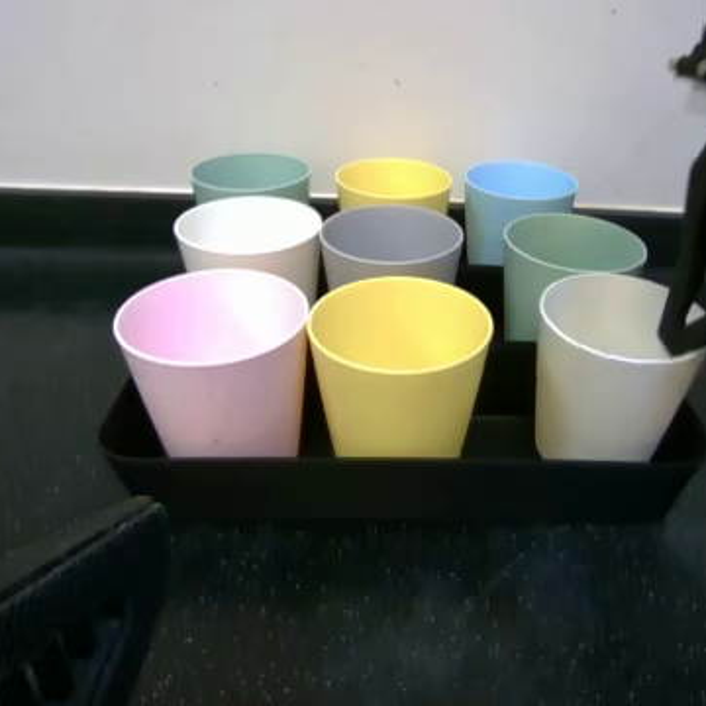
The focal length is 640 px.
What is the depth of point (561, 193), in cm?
44.4
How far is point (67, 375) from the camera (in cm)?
36.2
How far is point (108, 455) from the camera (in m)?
0.250
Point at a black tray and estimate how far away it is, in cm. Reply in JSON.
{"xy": [495, 483], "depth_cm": 26.6}
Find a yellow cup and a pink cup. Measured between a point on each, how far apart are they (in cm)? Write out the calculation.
Yellow cup: pixel (399, 326), depth ≈ 29.1 cm
Pink cup: pixel (206, 326), depth ≈ 27.9 cm
Difference across the image ≈ 8.4 cm
Depth difference = 29.1 - 27.9 = 1.2 cm
Straight-line distance = √(difference across the image² + depth difference²) = √(8.4² + 1.2²) = 8.5 cm
